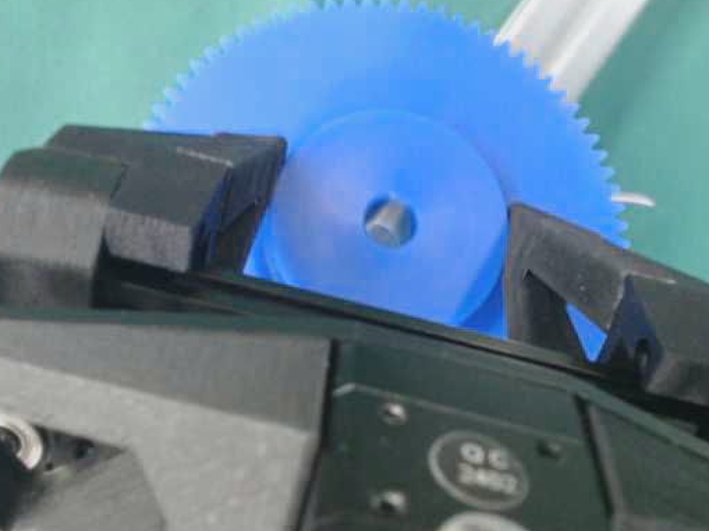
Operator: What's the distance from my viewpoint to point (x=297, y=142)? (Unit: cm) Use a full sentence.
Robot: The range from the camera to point (x=297, y=142) is 18.0 cm.
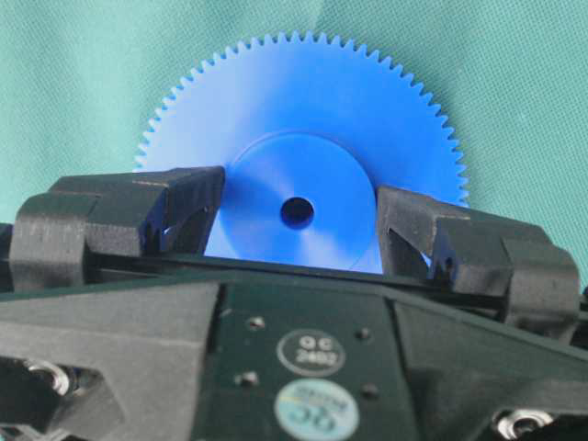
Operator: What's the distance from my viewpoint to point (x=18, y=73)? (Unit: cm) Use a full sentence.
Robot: The range from the camera to point (x=18, y=73) is 18.8 cm.
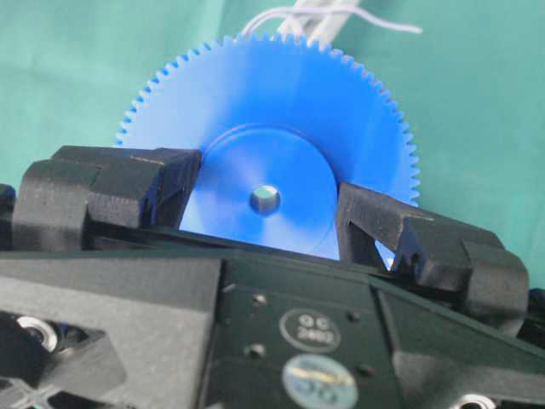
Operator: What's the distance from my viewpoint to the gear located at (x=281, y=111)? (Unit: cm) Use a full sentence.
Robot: The range from the camera to the gear located at (x=281, y=111) is 17.7 cm.
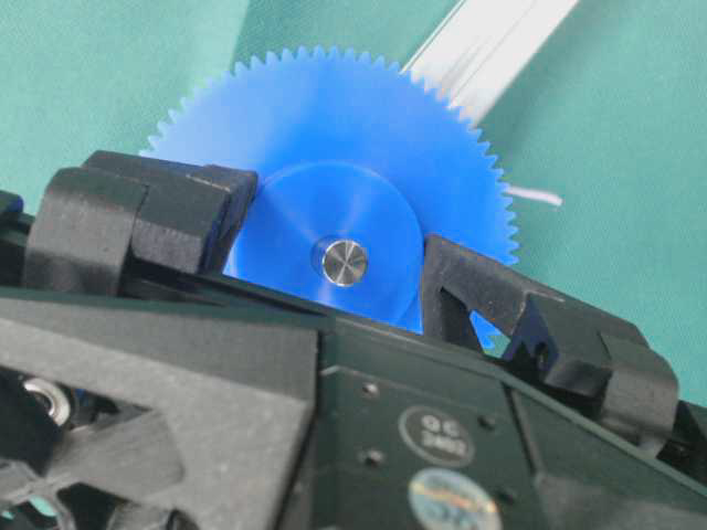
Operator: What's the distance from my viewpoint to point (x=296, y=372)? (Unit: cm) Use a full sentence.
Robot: The range from the camera to point (x=296, y=372) is 9.4 cm.
